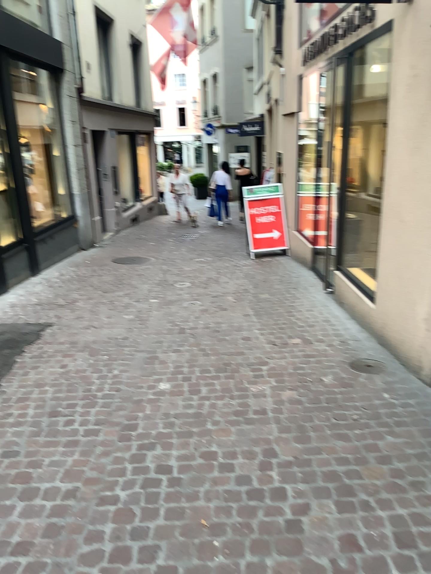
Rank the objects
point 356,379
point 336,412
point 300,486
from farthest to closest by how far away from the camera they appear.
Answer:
point 356,379, point 336,412, point 300,486

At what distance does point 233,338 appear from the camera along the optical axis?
13.9 feet

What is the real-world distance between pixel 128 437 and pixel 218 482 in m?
0.67

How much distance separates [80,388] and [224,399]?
1.03m

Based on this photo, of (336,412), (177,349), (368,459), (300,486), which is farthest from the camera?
(177,349)

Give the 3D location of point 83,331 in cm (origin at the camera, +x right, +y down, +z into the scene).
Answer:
(-125, 49, 452)

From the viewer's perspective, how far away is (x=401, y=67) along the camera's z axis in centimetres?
315

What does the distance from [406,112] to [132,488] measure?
9.37 feet

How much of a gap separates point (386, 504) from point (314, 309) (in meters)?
2.89

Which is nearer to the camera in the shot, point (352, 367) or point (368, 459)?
point (368, 459)

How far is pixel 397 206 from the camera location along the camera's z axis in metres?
3.40

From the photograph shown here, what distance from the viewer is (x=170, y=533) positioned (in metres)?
1.99

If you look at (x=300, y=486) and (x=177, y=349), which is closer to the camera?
(x=300, y=486)

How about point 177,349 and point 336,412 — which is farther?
point 177,349

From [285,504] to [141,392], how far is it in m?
1.43

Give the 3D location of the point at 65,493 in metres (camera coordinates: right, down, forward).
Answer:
(-0.71, 1.01, 2.27)

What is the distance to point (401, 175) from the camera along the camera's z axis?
10.9ft

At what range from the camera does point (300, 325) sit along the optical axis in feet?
14.7

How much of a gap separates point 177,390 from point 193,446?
0.71 metres

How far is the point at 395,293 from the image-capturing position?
11.5ft

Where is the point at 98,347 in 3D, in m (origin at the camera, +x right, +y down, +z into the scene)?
(-1.00, 0.58, 4.12)

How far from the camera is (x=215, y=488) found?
2.25 metres

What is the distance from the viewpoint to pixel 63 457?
2.55 m
